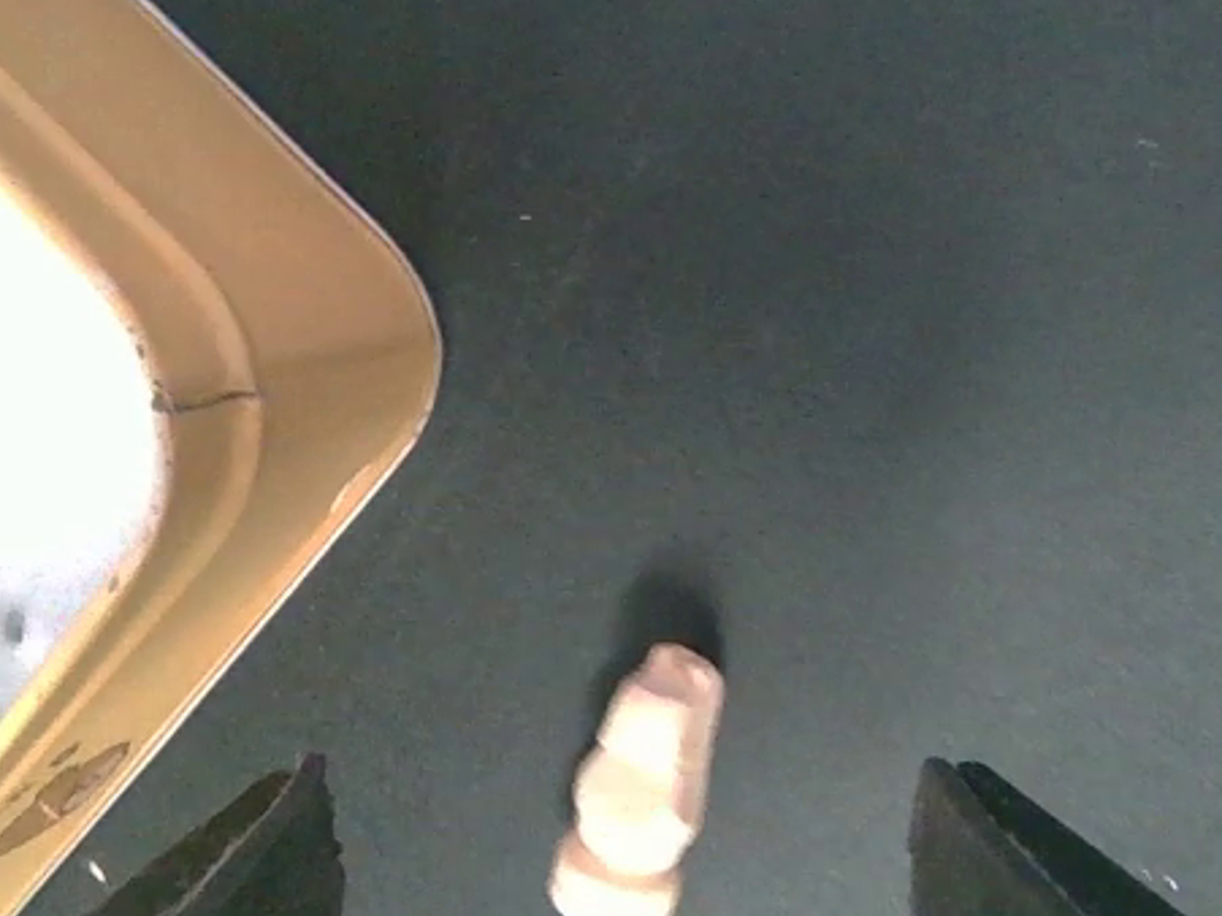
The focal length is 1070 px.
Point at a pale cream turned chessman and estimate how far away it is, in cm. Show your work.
Position in the image: (640, 792)
Edges: (579, 777), (702, 810)
Size in pixels = sqrt((702 - 579)^2 + (810 - 777)^2) = 127 px
Physical size ≈ 1.7 cm
Distance from the camera = focal length * physical size / size in pixels = 1070 * 1.7 / 127 = 14.3 cm
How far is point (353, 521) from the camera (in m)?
0.156
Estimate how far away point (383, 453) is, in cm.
14.6
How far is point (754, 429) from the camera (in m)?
0.138
